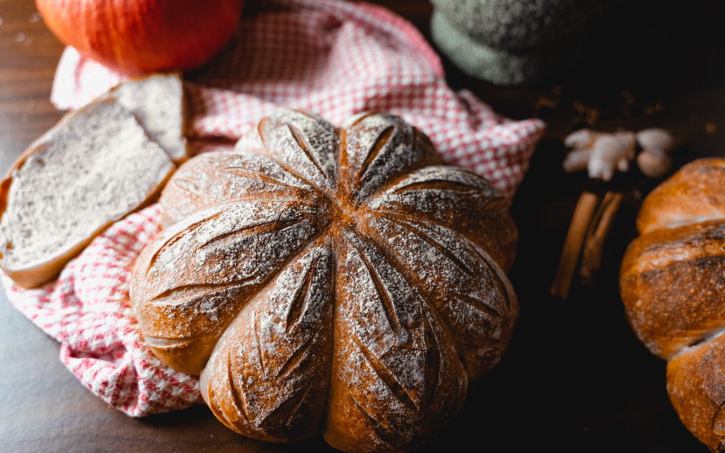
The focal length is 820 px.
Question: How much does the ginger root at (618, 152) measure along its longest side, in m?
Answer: 0.074

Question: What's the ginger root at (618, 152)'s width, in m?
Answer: 0.033

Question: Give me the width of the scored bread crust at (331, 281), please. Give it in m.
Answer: 0.213

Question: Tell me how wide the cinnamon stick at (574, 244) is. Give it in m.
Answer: 0.012

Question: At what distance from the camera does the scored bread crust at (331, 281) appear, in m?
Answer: 0.454

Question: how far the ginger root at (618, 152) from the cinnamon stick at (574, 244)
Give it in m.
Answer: 0.079

